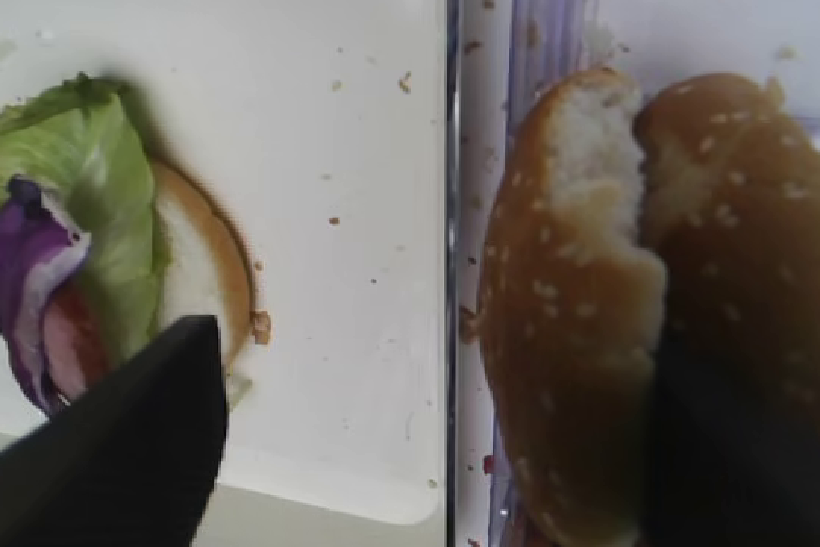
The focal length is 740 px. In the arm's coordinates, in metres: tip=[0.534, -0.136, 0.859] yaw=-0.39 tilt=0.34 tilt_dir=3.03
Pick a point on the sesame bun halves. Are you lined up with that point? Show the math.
Sesame bun halves: pixel (688, 302)
Spot straight below the gripper: (522, 158)
Error right in the image ≈ 0.039 m
Error up in the image ≈ 0.019 m (measured parallel to the ground, though from here the point appears below the landing spot)
Image right, in the arm's axes = (cos(yaw), sin(yaw)) = (cos(-0.39), sin(-0.39)) = (0.925, -0.380)
Image up, in the arm's axes = (-sin(yaw), cos(yaw)) = (0.380, 0.925)
Move = error right × image right + error up × image up = 0.039 × (0.925, -0.380) + 0.019 × (0.380, 0.925) = (0.043, 0.003) m
New position = tip + move = (0.534, -0.136) + (0.043, 0.003) = (0.577, -0.133) m
Distance to move = √(0.043² + 0.003²) = 0.043 m
Lined up (within 0.02 m)? 0.043 ≥ 0.02, so no
